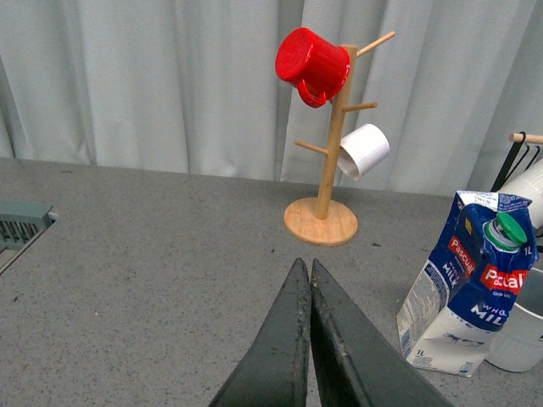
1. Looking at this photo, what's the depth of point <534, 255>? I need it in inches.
Its depth is about 10.8 in.
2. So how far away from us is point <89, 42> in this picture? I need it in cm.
It's 60.2 cm away.
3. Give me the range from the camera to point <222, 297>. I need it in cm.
45.4 cm or so.
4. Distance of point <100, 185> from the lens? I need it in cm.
Close to 67.2 cm.
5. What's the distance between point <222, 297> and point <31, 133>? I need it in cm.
58.0 cm or so.
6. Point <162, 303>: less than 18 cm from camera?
no
